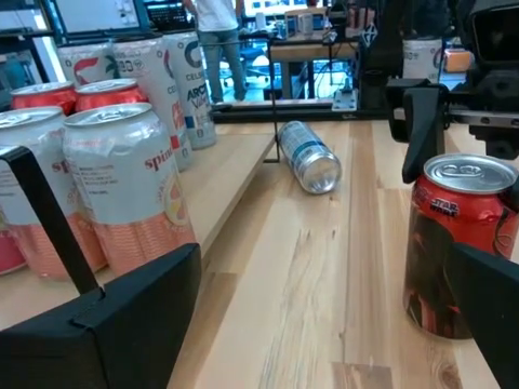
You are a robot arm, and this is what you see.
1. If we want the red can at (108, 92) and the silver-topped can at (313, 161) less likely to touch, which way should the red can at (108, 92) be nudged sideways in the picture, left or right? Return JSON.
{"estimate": "left"}
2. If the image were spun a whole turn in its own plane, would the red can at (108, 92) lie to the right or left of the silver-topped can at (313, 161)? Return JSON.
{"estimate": "left"}
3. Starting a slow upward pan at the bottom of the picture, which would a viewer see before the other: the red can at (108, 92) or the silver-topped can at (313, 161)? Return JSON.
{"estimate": "the silver-topped can"}
